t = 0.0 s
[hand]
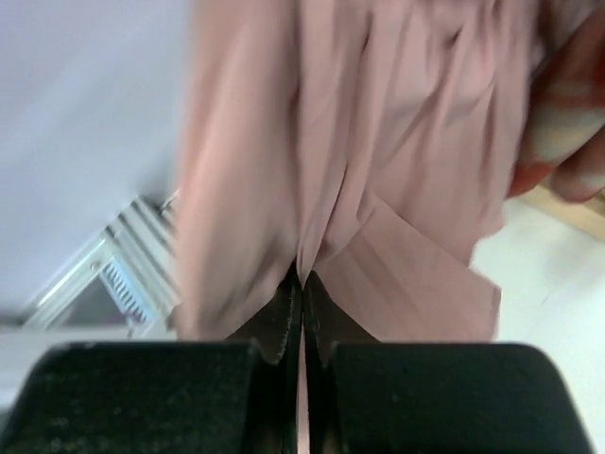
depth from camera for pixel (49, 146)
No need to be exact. about 18 inches
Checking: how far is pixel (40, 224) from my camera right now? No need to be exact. about 21 inches
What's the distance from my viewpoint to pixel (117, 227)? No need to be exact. about 24 inches
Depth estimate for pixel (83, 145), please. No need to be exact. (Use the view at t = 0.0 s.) about 20 inches
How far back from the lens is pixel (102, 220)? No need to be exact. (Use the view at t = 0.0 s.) about 24 inches
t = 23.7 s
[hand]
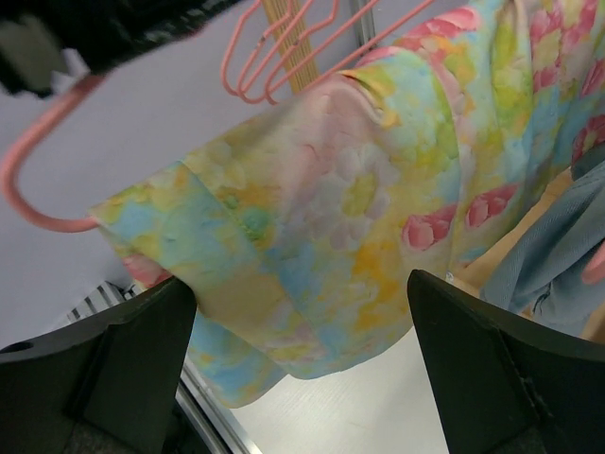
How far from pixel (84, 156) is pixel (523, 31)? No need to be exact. about 22 inches
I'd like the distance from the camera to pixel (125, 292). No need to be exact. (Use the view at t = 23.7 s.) about 27 inches
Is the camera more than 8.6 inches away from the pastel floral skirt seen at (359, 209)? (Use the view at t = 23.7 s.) no
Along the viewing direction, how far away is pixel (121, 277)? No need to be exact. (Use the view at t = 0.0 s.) about 23 inches
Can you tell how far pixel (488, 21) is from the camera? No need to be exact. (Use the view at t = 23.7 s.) about 7 inches
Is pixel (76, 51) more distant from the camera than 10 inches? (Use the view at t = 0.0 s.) yes
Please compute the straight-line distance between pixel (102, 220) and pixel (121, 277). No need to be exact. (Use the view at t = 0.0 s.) about 4 inches
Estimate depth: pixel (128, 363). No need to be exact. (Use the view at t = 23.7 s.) about 4 inches
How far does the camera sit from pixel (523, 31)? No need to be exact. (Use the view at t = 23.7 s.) about 7 inches
